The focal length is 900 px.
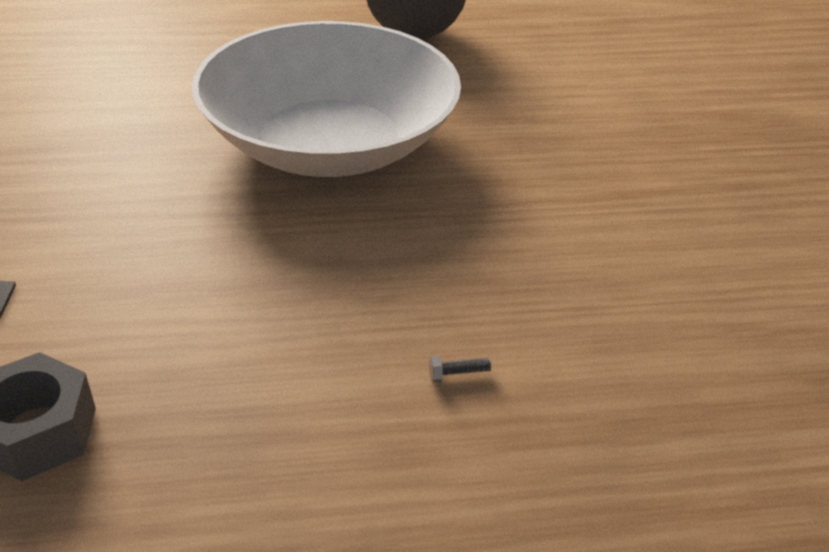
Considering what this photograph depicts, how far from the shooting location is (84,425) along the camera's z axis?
1.083ft

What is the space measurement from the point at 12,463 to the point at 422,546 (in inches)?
5.72

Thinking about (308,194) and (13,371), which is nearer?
(13,371)

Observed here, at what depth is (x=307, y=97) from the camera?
518 millimetres

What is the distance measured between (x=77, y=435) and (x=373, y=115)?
25.8cm

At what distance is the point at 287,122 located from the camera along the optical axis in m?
0.50

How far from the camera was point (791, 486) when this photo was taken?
33.1 centimetres

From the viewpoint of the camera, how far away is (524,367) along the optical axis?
37.1cm

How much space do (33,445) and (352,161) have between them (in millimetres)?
192

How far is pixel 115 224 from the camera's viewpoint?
43.2cm

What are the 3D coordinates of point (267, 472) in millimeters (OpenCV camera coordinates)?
(-53, 71, 327)

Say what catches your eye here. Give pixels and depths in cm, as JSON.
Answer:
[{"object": "nut", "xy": [50, 430], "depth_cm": 31.4}]

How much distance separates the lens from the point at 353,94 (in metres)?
0.52

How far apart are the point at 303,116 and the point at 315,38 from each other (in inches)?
1.98

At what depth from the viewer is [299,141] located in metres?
0.49

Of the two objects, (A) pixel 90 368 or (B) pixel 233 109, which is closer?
(A) pixel 90 368

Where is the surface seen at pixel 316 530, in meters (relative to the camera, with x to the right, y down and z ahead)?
(-0.034, 0.087, 0.310)
